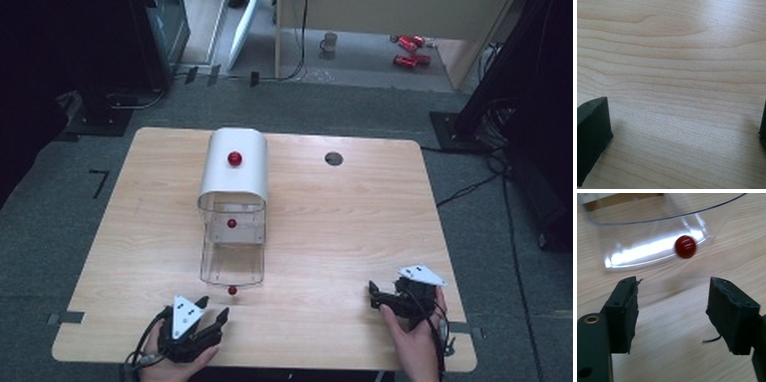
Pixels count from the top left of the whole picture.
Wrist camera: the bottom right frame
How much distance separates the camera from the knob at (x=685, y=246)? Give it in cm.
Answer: It's 12.7 cm away.
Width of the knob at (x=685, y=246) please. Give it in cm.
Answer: roughly 1.7 cm
